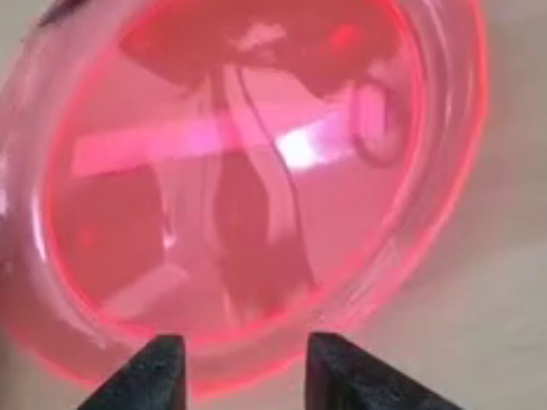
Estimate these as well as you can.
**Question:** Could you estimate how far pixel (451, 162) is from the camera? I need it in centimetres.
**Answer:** About 18.5 cm

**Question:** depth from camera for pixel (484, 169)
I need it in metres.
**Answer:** About 0.185 m

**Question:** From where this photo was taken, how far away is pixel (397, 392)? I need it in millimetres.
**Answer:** About 86 mm

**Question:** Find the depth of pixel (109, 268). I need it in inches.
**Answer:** About 8.6 in

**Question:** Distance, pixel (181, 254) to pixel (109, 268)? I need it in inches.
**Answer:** About 1.0 in

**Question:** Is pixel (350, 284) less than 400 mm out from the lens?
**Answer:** Yes

